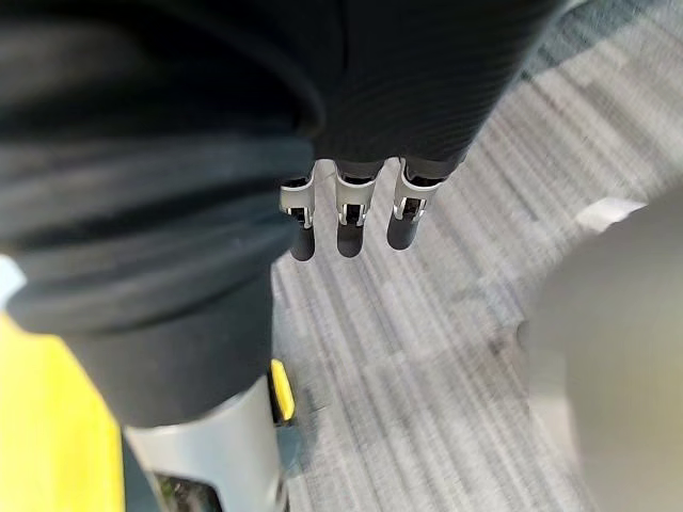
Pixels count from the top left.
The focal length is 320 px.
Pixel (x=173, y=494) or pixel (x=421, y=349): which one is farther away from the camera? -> Pixel (x=421, y=349) is more distant.
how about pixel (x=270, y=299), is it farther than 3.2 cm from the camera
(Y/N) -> Y
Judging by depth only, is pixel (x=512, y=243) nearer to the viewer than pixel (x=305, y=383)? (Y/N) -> Y
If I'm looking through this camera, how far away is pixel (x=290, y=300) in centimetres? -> Around 69.6 cm.
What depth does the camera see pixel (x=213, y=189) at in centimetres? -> Approximately 4.9 cm.
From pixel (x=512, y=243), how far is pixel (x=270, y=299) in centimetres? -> I get 56.9 cm.
